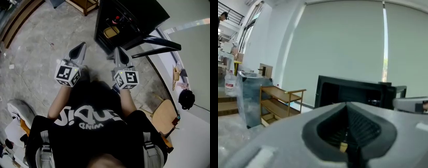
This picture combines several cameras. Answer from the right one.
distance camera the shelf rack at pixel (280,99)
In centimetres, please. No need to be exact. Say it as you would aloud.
Ninety-one centimetres
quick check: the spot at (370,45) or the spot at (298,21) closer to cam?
The spot at (370,45)
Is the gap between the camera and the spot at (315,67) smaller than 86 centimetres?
No
